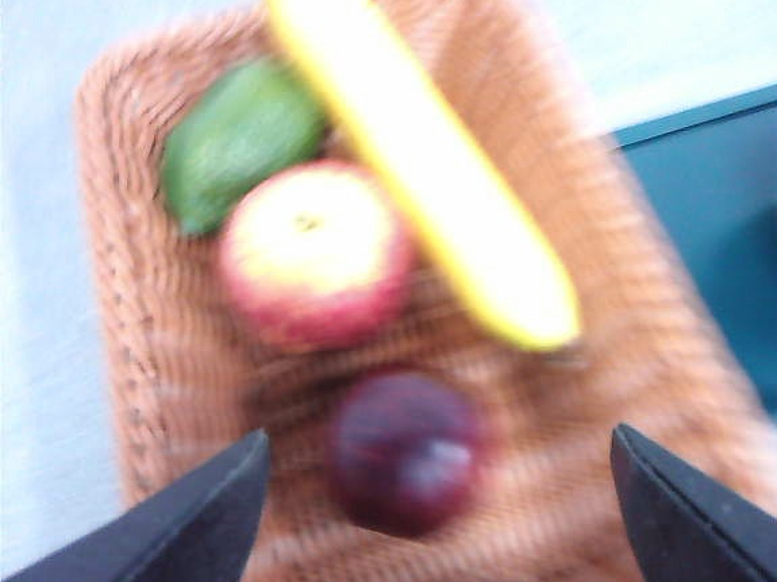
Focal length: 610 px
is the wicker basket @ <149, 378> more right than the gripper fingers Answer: no
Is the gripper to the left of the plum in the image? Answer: no
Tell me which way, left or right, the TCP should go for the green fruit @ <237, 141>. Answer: left
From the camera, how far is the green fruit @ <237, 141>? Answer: 24.4 centimetres
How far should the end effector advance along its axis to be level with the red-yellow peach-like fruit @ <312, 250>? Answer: 9.6 centimetres
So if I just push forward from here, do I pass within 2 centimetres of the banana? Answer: no
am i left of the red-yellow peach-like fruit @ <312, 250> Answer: no
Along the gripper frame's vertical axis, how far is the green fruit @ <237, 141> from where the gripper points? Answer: 4.4 centimetres up
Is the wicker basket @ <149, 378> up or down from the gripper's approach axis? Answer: down
